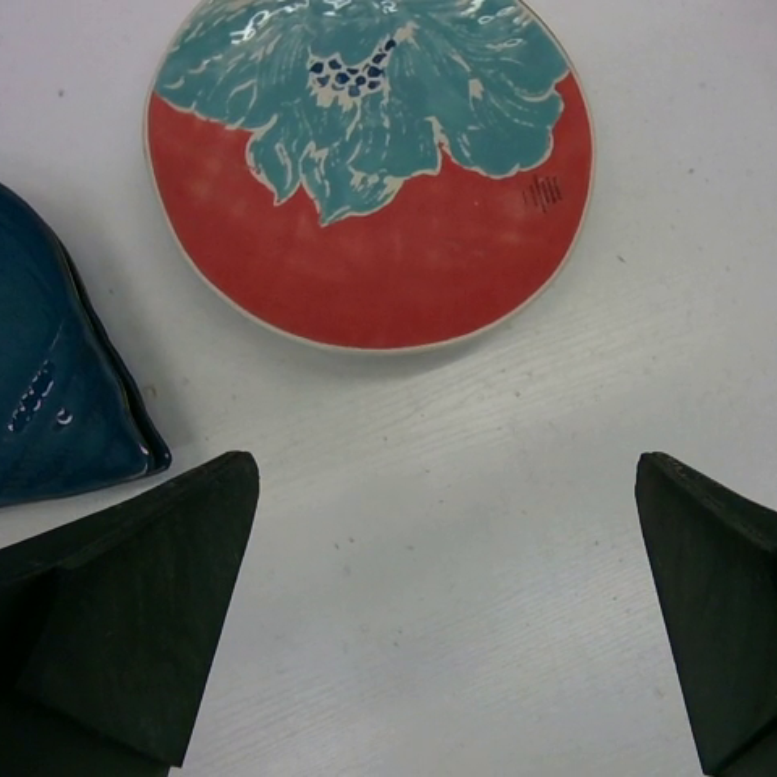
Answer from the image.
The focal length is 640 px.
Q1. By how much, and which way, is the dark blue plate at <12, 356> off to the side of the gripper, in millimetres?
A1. About 203 millimetres to the left.

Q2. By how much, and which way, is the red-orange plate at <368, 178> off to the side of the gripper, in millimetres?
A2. About 44 millimetres to the left.

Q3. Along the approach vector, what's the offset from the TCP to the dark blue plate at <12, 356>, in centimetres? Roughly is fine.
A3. Still 11 centimetres.

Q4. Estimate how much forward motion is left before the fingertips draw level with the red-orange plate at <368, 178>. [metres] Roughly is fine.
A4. It's 0.20 metres.

